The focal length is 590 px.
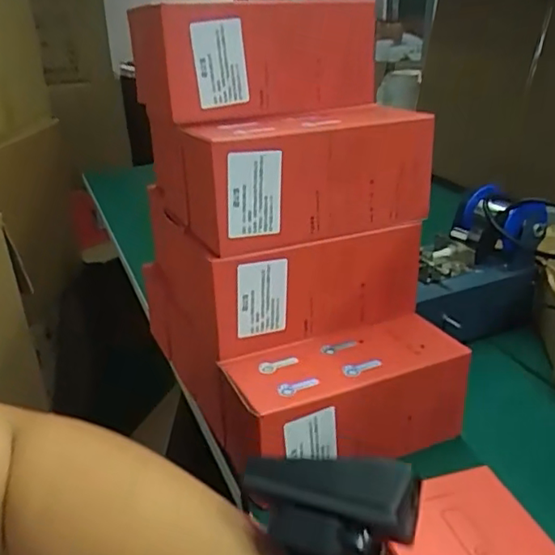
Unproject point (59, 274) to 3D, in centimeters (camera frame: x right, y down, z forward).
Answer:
(-58.0, -0.8, 157.2)

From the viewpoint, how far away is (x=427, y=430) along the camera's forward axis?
1.581 feet

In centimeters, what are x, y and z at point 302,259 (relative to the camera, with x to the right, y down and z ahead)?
(1.9, -1.4, 46.0)

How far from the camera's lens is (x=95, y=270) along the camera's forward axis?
156.4 centimetres

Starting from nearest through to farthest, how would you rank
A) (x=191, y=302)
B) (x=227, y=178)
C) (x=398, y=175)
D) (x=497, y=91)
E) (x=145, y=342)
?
(x=227, y=178) < (x=398, y=175) < (x=191, y=302) < (x=497, y=91) < (x=145, y=342)

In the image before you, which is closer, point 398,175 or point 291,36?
point 398,175

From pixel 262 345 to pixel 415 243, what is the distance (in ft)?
0.518

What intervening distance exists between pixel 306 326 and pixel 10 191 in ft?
4.151

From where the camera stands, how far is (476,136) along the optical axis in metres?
1.452

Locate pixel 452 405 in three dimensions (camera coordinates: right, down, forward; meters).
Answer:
(0.144, 0.105, 0.485)

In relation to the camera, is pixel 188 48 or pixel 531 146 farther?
pixel 531 146

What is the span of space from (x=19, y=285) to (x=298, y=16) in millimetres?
683

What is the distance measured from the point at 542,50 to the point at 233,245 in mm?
888

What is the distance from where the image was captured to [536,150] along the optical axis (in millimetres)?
1373

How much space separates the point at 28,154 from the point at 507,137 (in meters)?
1.143

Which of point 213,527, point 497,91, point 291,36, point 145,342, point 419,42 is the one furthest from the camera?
point 419,42

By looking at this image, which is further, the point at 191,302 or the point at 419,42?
the point at 419,42

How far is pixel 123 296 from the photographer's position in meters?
1.547

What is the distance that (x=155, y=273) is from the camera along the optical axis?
24.82 inches

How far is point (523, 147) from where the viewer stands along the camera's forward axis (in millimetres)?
1389

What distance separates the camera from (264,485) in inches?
9.89

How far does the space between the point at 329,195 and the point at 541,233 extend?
0.289m

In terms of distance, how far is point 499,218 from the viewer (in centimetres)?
64.7
